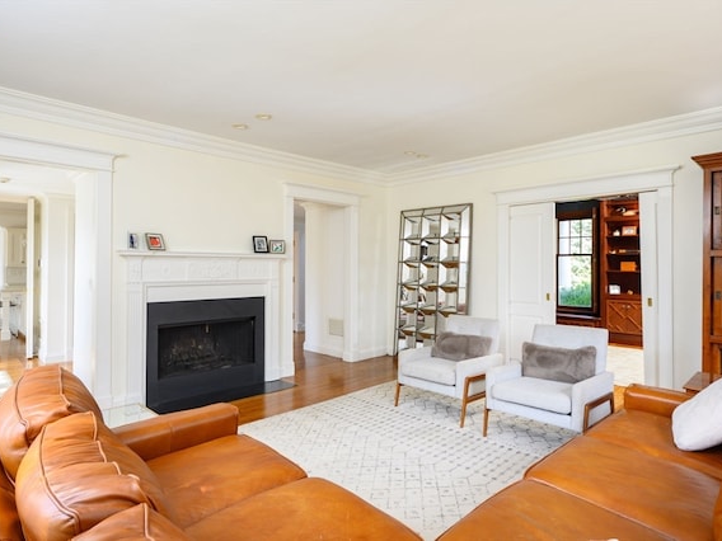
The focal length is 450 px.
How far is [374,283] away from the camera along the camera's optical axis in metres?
6.54

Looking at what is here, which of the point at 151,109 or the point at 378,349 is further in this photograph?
the point at 378,349

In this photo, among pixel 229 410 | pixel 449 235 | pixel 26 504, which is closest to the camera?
pixel 26 504

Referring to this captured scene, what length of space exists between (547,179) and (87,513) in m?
5.09

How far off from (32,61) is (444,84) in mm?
2851

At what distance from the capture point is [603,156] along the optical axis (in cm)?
458

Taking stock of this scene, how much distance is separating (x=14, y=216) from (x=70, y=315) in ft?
15.2

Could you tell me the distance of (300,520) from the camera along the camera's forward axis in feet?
4.85

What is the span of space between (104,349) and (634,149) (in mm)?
5412

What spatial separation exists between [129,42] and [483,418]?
368 centimetres

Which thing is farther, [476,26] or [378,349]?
[378,349]

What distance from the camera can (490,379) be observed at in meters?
3.47

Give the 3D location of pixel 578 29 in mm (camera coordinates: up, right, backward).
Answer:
(1391, 1260, -2551)

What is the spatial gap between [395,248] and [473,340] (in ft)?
8.73

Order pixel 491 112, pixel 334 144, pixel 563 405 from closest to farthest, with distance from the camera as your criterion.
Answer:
pixel 563 405 < pixel 491 112 < pixel 334 144

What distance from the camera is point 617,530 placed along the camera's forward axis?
4.80ft

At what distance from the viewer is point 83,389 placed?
6.38ft

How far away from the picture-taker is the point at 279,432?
3600 mm

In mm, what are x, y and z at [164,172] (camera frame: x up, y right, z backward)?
(980, -1950, -4511)

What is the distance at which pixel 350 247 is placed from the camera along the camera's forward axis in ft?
20.5

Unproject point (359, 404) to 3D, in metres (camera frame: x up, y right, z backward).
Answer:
(-1.29, -0.02, -4.31)

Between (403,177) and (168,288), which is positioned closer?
(168,288)

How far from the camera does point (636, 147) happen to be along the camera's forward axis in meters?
4.36
